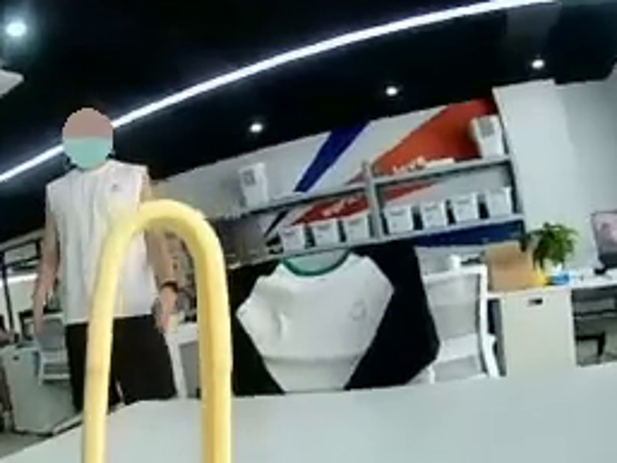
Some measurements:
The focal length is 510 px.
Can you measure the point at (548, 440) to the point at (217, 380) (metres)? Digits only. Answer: 0.51
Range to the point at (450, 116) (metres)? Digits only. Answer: 4.92
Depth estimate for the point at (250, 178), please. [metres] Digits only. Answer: 5.27
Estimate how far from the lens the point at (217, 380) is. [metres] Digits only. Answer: 0.09
